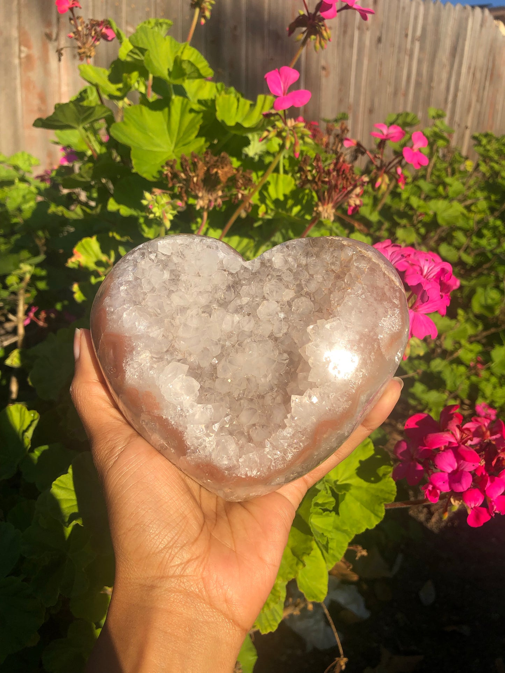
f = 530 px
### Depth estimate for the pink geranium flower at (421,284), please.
33.6 cm

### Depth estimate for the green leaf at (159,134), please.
44.9 cm

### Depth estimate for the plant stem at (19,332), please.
53.0 cm

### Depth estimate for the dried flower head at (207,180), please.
38.4 cm

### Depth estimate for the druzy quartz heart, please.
28.3 cm

